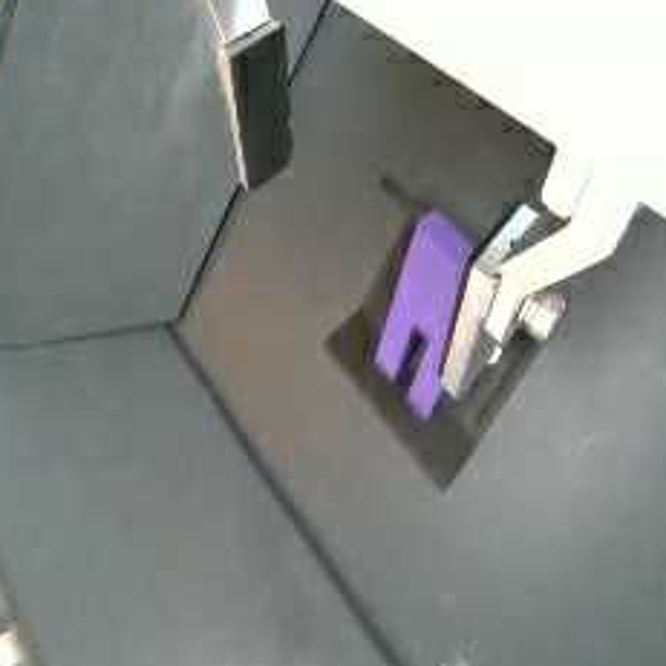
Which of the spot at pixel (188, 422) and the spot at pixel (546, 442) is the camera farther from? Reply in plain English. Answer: That's the spot at pixel (188, 422).
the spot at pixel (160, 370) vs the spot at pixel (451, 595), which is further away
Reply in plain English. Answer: It would be the spot at pixel (160, 370).
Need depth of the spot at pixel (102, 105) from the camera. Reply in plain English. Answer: 15.2 in.
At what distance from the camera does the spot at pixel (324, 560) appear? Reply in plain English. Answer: 15.2 in or so.
